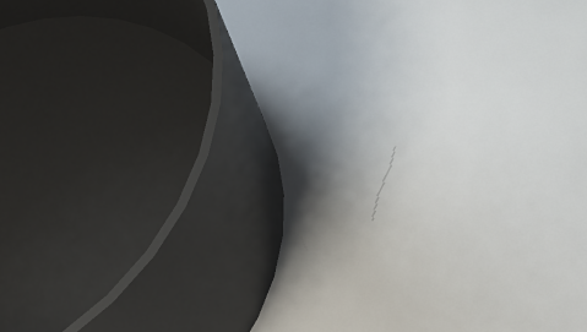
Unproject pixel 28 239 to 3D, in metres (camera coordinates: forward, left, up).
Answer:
(0.531, 0.103, -0.029)

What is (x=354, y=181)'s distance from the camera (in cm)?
51.9

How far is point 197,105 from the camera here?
54.1cm

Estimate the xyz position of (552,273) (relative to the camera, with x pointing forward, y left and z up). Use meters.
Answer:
(0.489, -0.095, -0.040)

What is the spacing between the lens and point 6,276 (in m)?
0.526

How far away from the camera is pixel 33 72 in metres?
0.562

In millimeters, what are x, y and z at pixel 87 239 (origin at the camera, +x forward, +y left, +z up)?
(526, 80, -28)

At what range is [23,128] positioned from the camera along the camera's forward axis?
0.552 meters

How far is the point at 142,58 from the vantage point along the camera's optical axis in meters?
0.555

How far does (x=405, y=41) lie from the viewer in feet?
1.771

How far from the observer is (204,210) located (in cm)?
41.6

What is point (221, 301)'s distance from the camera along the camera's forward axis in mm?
462
